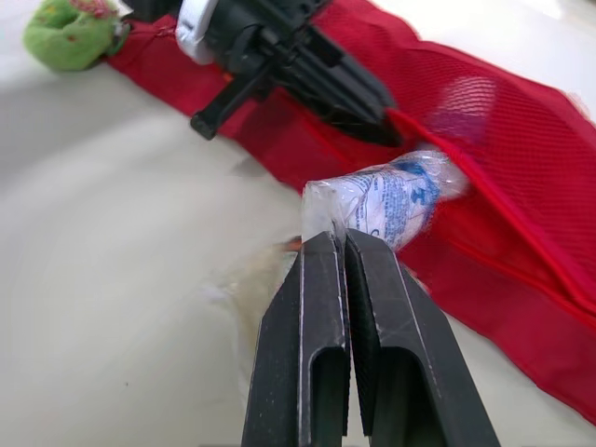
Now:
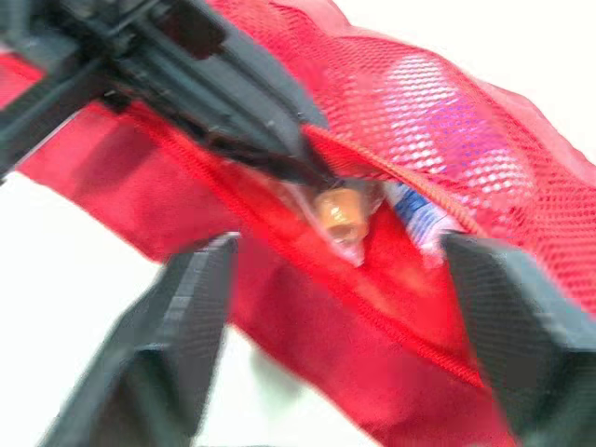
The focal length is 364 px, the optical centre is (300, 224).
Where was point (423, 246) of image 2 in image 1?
[457, 189]
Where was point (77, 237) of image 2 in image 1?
[214, 183]
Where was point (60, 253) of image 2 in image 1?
[203, 192]
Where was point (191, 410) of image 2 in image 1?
on the gripper
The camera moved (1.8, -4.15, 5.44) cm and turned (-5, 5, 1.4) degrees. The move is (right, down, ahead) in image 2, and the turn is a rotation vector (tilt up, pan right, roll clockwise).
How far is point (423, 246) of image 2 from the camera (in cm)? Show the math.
Match in image 1: (457, 189)
Lens distortion: small
Without the rotation = (457, 189) rotated by (5, -5, -1.4) degrees = (421, 155)
Disparity in y = 155 - 246 = -91 px
Pixels from centre = 155 - 224 = -69 px
Depth = (focal length · move down - pixels from centre · move ahead) / disparity = (364 · (-4.15) - (-69) · 5.44) / (-91) = (-1510.6 - (-375.36)) / (-91) = -1135.24 / (-91) = 12.5 cm
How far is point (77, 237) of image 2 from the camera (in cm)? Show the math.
Match in image 1: (214, 183)
Lens distortion: small
Without the rotation = (214, 183) rotated by (5, -5, -1.4) degrees = (177, 152)
Disparity in x = 177 - 77 = 100 px
Pixels from centre = 177 - 300 = -123 px
Depth = (focal length · move right - pixels from centre · move ahead) / disparity = (364 · 1.8 - (-123) · 5.44) / 100 = (655.2 - (-669.12)) / 100 = 1324.32 / 100 = 13.2 cm
